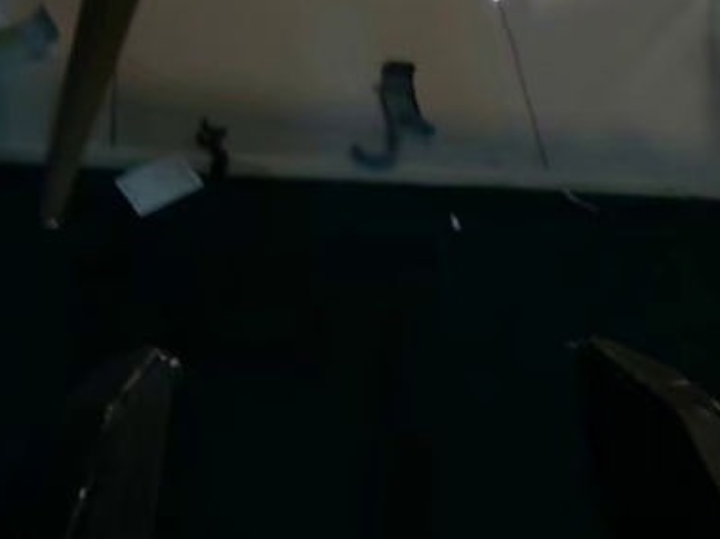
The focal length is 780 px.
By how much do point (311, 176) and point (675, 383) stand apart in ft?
2.658

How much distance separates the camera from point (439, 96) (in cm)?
105.8

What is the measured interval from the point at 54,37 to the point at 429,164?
477 millimetres

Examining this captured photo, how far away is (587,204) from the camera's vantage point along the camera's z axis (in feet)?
3.296

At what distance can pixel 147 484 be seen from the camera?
0.090 metres

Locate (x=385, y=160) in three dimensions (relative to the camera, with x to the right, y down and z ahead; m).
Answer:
(0.032, -0.136, 0.974)

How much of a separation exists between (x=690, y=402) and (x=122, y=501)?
6.2cm

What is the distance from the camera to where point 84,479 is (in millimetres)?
75

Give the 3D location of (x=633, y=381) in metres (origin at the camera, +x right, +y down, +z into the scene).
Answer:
(0.032, 0.013, 0.092)

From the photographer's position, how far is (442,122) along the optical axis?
3.400 ft

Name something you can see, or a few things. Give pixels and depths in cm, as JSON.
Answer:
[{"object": "scrap", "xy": [155, 183], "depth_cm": 82.5}]

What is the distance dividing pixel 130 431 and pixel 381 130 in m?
0.937

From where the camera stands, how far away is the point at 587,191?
3.325ft

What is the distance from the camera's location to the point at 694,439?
0.261 feet

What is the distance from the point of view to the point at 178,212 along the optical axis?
0.808 metres
